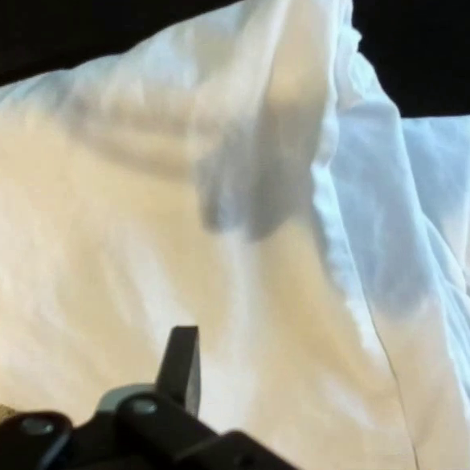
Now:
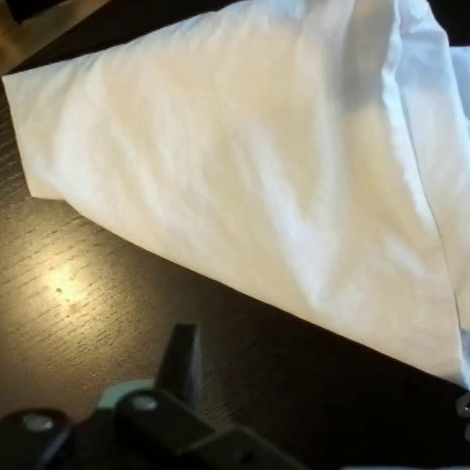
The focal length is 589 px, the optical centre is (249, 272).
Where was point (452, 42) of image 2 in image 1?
[403, 116]
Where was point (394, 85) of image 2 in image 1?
[329, 183]
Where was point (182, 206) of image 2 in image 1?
[29, 341]
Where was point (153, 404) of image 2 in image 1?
on the gripper
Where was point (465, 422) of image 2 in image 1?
out of view
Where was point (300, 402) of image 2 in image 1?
out of view
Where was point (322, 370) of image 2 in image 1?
out of view
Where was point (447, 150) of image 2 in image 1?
[397, 260]
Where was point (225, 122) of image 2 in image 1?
[88, 226]
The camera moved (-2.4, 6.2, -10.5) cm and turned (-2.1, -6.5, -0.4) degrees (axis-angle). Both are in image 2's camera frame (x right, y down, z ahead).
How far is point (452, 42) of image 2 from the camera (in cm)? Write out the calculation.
Match in image 1: (403, 116)
Lens distortion: small
Corrected for the turn = (403, 116) rotated by (2.1, 6.5, 0.4) degrees = (480, 88)
Disparity in y = 88 - 42 = 46 px
Pixels from centre = 88 - 272 = -184 px
Depth = (focal length · move down - pixels from centre · move ahead) / disparity = (589 · 6.2 - (-184) · (-10.5)) / 46 = (3651.8 - 1932) / 46 = 1719.8 / 46 = 37.4 cm
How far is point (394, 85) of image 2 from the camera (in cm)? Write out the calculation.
Match in image 1: (329, 183)
Lens distortion: small
Corrected for the turn = (329, 183) rotated by (2.1, 6.5, 0.4) degrees = (400, 159)
Disparity in y = 159 - 85 = 74 px
Pixels from centre = 159 - 272 = -113 px
Depth = (focal length · move down - pixels from centre · move ahead) / disparity = (589 · 6.2 - (-113) · (-10.5)) / 74 = (3651.8 - 1186.5) / 74 = 2465.3 / 74 = 33.3 cm
